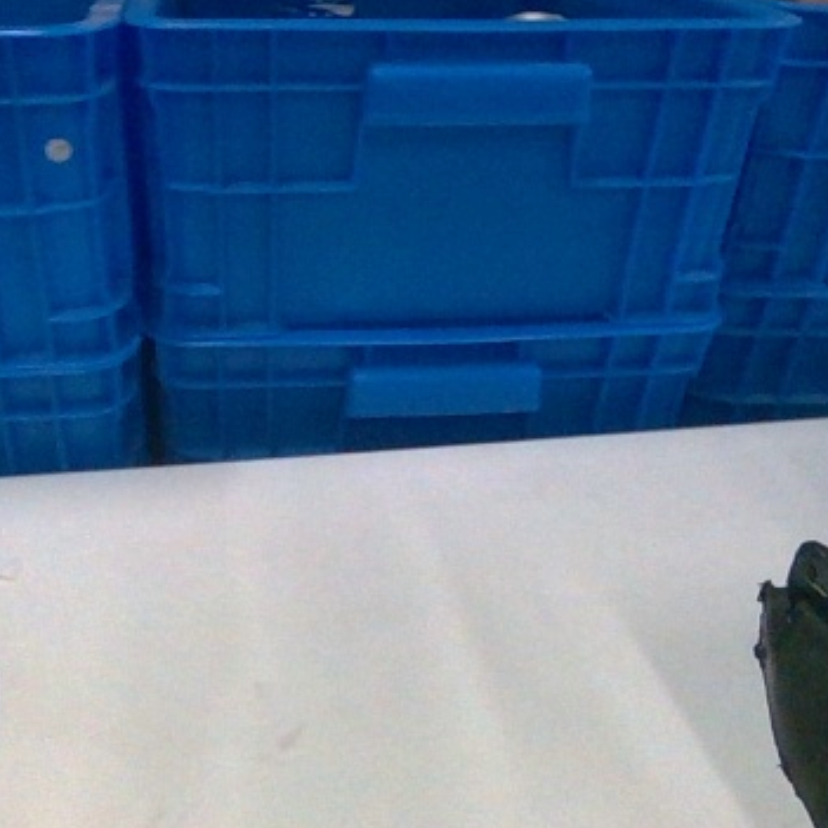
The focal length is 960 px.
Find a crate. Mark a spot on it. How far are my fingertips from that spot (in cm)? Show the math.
Where the fingertips would meet: at (377, 598), depth: about 10.0 cm
Crate: at (428, 159), depth: about 45.6 cm
Ahead = object depth - fingertip depth = 45.6 - 10.0 = 35.6 cm
Right of the fingertips: about 5.5 cm
Down from the fingertips: about -13.0 cm
Straight-line distance = sqrt(ahead^2 + right^2 + down^2) = sqrt(35.6^2 + 5.5^2 + (-13.0)^2) = 38.3 cm
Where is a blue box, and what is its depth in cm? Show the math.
Position in the image: (286, 395)
Edges: (160, 401), (690, 377)
Apparent size = sqrt((690 - 160)^2 + (401 - 377)^2) = 531 px
Physical size: about 29.6 cm
Distance from the camera = focal length * physical size / apparent size = 960 * 29.6 / 531 = 53.5 cm
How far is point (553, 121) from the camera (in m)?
0.439
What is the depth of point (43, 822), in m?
0.315
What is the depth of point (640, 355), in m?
0.522
